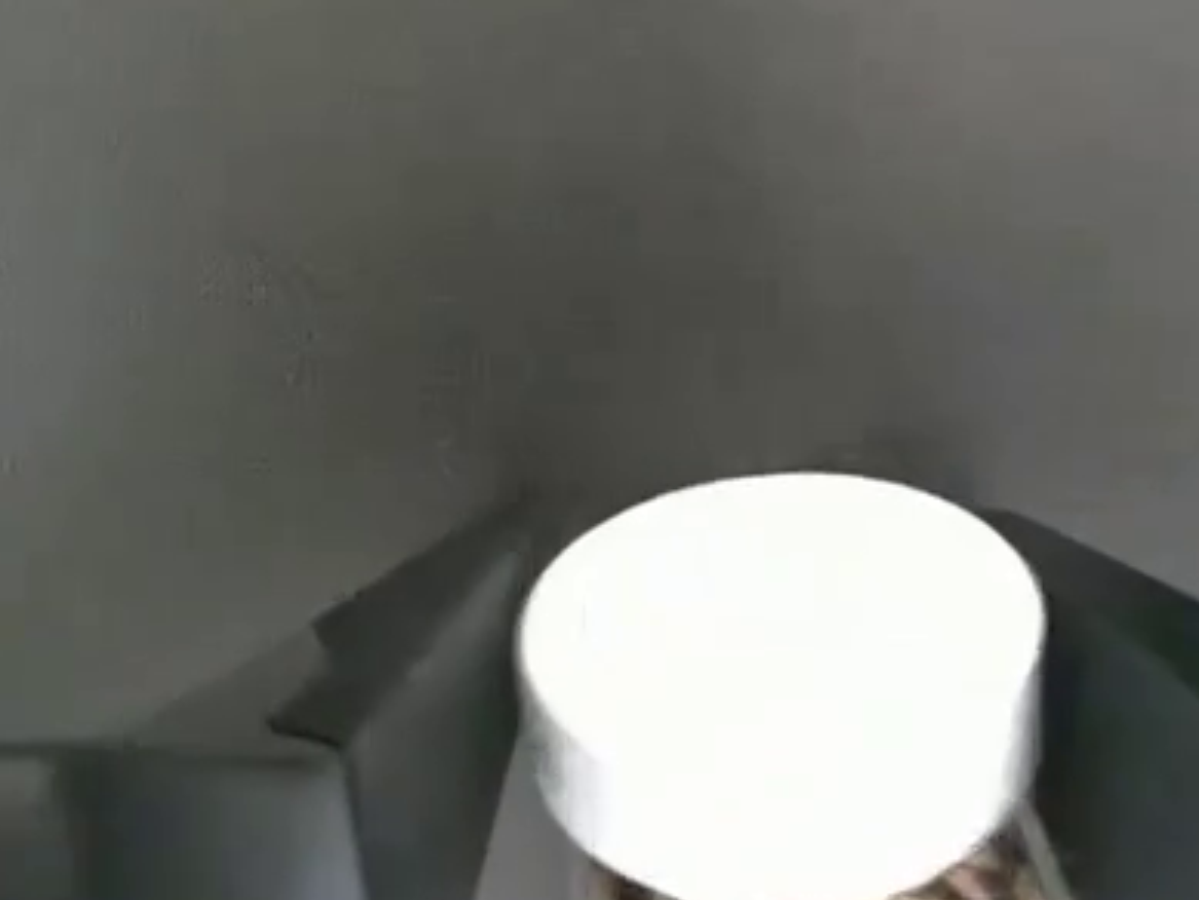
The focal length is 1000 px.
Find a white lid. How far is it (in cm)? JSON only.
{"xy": [778, 645], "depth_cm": 8.0}
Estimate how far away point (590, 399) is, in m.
0.106
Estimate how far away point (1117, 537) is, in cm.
11.8
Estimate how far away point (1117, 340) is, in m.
0.109
